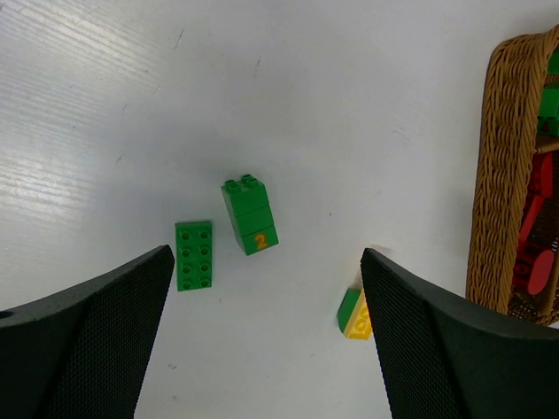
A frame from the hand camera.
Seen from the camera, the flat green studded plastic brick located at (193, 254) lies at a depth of 12.0 in.
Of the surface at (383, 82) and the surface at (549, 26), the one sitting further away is the surface at (549, 26).
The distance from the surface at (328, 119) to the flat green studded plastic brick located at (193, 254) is 6.9 in.
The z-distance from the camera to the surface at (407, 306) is 3.8 in.
